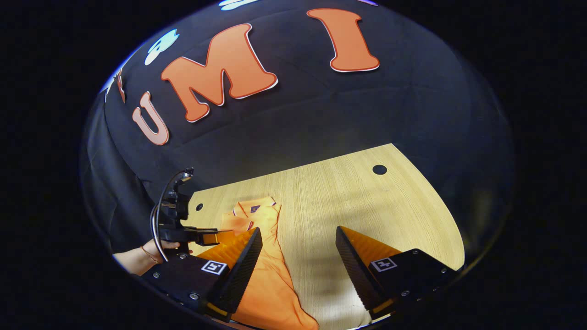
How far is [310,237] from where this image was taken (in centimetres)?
35.7

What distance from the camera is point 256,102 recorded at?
398 millimetres

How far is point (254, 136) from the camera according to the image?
1.649ft

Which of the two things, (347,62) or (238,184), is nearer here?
(347,62)

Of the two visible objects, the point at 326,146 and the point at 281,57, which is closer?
the point at 281,57

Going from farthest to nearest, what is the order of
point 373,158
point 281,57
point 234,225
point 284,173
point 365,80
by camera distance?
point 284,173, point 373,158, point 234,225, point 365,80, point 281,57

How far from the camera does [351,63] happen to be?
0.29 metres

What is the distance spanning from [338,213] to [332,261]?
0.16m

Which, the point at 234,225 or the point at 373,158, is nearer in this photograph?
the point at 234,225

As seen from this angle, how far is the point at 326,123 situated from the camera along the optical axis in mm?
472

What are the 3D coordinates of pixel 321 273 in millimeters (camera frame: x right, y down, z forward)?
(63, 280, 258)

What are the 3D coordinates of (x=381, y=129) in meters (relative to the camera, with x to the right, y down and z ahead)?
(0.341, -0.176, 0.483)

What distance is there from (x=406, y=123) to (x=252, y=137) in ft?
2.01

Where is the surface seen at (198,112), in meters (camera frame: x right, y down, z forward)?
(-0.330, -0.219, 0.397)

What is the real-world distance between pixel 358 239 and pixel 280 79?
0.44 metres

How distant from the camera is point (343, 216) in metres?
0.38

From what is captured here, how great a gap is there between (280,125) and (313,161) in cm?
22.6

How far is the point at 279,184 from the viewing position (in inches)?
23.15

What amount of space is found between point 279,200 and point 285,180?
4.34 inches

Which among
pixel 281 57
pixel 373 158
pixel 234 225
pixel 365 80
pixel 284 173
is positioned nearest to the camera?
pixel 281 57

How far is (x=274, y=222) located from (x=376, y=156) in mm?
474

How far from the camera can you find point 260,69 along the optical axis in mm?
311

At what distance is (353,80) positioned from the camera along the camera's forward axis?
1.121 ft
